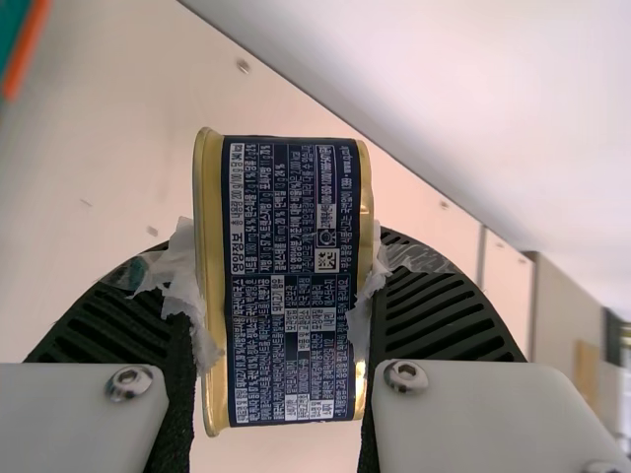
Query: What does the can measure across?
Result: 4.5 cm
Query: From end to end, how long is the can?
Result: 8.1 cm
